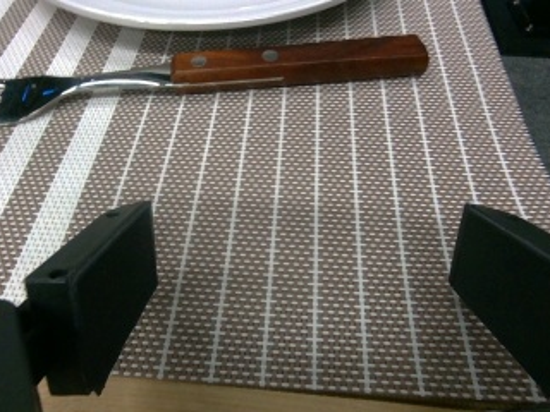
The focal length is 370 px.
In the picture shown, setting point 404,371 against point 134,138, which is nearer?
point 404,371

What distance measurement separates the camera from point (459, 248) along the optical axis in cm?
9.0

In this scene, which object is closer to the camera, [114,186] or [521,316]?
[521,316]

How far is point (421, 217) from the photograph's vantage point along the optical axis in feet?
0.384

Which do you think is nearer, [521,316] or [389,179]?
[521,316]

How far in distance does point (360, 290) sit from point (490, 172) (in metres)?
0.064

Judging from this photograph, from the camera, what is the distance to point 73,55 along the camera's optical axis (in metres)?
0.153

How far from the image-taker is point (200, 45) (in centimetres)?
15.7

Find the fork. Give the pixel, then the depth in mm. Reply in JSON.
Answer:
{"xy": [160, 81], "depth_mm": 138}

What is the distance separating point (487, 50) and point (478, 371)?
131 millimetres

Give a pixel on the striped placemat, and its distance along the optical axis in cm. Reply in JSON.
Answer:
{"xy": [315, 258], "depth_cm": 10.9}

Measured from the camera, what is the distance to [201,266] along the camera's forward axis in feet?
0.351

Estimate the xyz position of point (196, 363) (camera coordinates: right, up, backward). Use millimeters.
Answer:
(-20, -40, -94)

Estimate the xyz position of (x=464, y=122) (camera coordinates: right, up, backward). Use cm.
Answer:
(6.9, 3.0, -13.8)

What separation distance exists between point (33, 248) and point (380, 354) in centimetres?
10.3

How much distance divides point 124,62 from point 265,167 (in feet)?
0.258

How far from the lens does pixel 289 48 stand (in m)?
0.142

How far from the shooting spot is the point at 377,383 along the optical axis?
0.092 metres

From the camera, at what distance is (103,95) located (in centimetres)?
14.1
